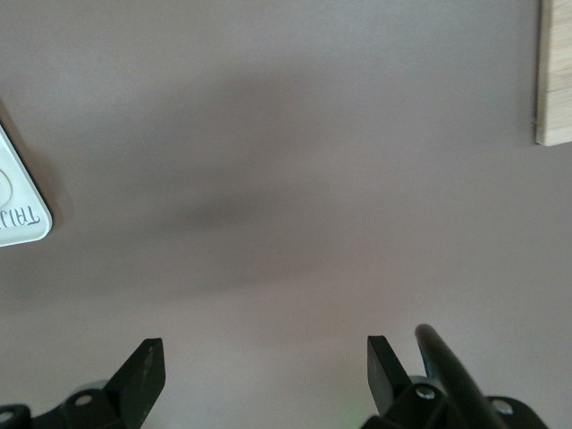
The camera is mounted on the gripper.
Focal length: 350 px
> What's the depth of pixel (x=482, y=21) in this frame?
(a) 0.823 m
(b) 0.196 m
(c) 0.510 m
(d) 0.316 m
d
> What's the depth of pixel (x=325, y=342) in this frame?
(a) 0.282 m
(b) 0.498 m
b
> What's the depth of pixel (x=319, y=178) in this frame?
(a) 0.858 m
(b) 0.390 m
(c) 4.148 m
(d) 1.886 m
b
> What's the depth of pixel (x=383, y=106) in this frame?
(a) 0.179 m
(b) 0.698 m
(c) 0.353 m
c
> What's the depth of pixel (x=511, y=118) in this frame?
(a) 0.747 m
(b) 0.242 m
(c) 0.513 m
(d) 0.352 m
d
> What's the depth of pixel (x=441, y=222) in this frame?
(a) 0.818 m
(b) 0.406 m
b
